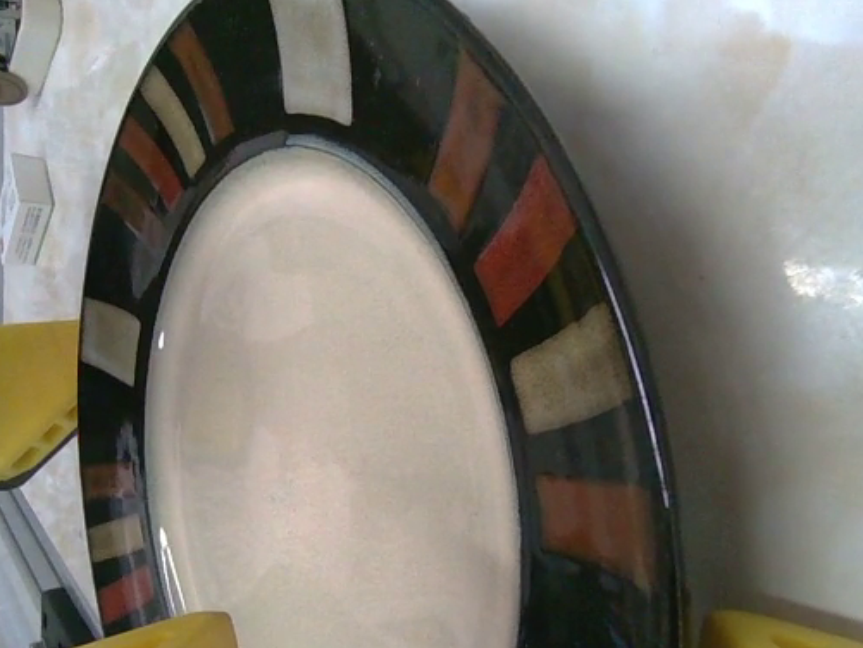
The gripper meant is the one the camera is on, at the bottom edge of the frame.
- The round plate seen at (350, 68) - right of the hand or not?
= no
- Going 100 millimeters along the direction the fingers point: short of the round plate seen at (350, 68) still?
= no
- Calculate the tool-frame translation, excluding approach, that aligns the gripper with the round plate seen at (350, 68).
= left: 20 millimeters, then up: 72 millimeters
